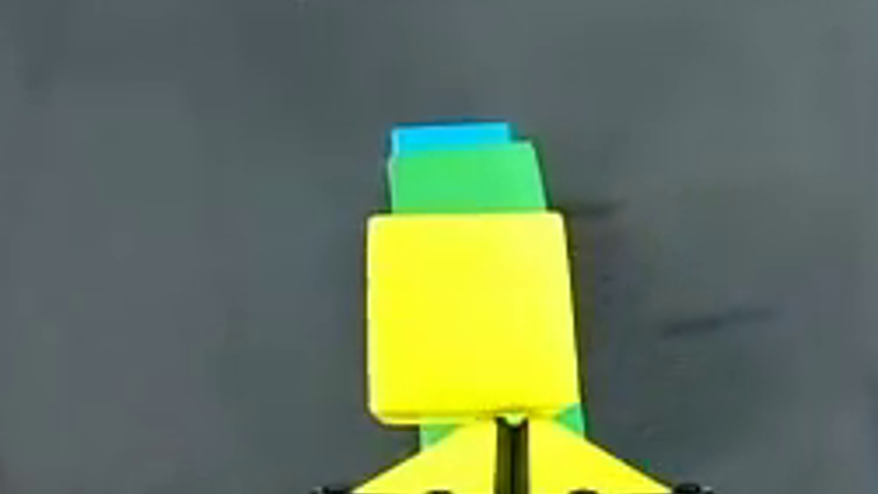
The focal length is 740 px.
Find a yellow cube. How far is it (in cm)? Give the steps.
Position in the image: (466, 285)
Endpoints: (473, 215), (473, 418)
Size in pixels = 418 − 215 = 203 px
True size ≈ 3.0 cm
Distance from the camera = focal length × true size / size in pixels = 740 × 3.0 / 203 = 10.9 cm
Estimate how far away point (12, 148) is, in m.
0.19
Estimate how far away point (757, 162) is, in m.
0.22
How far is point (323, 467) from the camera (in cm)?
16.7
